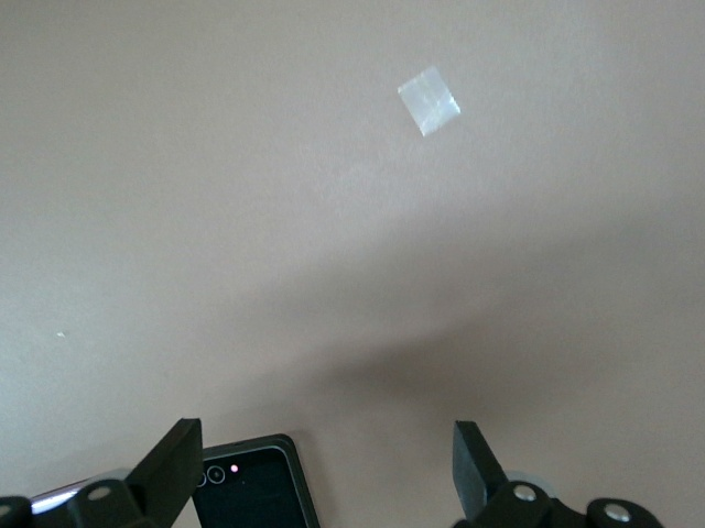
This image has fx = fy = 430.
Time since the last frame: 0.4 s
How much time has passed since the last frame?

0.4 s

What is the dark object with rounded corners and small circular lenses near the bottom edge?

It looks like a phone

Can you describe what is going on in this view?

Two black gripper fingers reach in from the bottom of the view over a plain, pale surface. A dark device with round lenses sits beside the left finger, and a small, shiny, translucent square lies by itself farther up. A soft shadow falls across the surface.

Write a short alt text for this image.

A gripper's black fingers over a plain pale surface, with a dark device at the bottom and a small shiny square farther up.

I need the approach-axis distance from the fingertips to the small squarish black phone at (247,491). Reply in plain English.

Moving straight along its axis, the tool tip reaches the level of the small squarish black phone at (247,491) after 98 mm.

